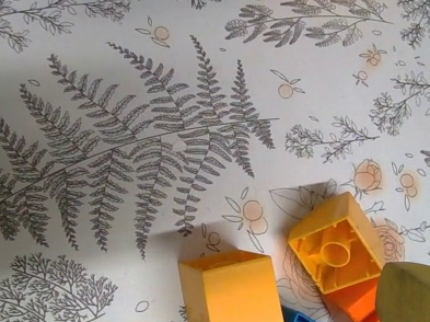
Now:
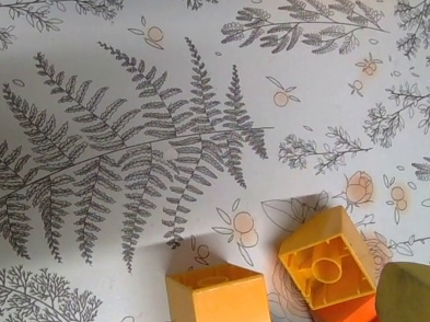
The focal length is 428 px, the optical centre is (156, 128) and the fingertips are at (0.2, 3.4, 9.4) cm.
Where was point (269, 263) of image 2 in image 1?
[279, 249]
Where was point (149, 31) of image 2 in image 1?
[155, 30]
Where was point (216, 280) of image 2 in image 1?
[226, 264]
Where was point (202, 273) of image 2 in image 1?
[214, 259]
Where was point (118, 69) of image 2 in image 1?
[127, 67]
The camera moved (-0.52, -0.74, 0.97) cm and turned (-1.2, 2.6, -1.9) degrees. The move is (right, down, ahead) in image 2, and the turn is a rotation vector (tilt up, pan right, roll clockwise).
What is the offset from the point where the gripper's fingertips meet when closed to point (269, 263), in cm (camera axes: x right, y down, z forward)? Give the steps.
In image 1: (279, 249)
Lens distortion: small
With the camera's turn undone = (279, 249) rotated by (1.2, -2.6, 1.9) degrees = (254, 242)
Disparity in y = 242 - 263 = -21 px
Pixels from centre = 242 - 128 = 114 px
Depth = (focal length · move down - pixels from centre · move ahead) / disparity = (428 · (-0.74) - 114 · 0.97) / (-21) = (-316.72 - 110.58) / (-21) = -427.3 / (-21) = 20.3 cm
Right of the camera = (x - centre x) · depth / focal length = (269 - 156) · 20.3 / 428 = 5.4 cm
Down from the camera = (y - centre y) · depth / focal length = (263 - 128) · 20.3 / 428 = 6.4 cm
Offset = (right, down, depth) - fingertips = (5.4, 6.4, 20.3) - (0.2, 3.4, 9.4) = (5.2, 3.0, 10.9) cm
Is that point where the fingertips would close? no
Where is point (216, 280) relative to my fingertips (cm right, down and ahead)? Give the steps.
In image 1: (226, 264)
Lens distortion: small
With the camera's turn undone = (226, 264) rotated by (1.2, -2.6, 1.9) degrees = (201, 255)
Disparity in y = 255 - 280 = -25 px
Pixels from centre = 255 - 128 = 127 px
Depth = (focal length · move down - pixels from centre · move ahead) / disparity = (428 · (-0.74) - 127 · 0.97) / (-25) = (-316.72 - 123.19) / (-25) = -439.91 / (-25) = 17.6 cm
Right of the camera = (x - centre x) · depth / focal length = (216 - 156) · 17.6 / 428 = 2.5 cm
Down from the camera = (y - centre y) · depth / focal length = (280 - 128) · 17.6 / 428 = 6.3 cm
Offset = (right, down, depth) - fingertips = (2.5, 6.3, 17.6) - (0.2, 3.4, 9.4) = (2.3, 2.9, 8.2) cm
Is that point where the fingertips would close? no
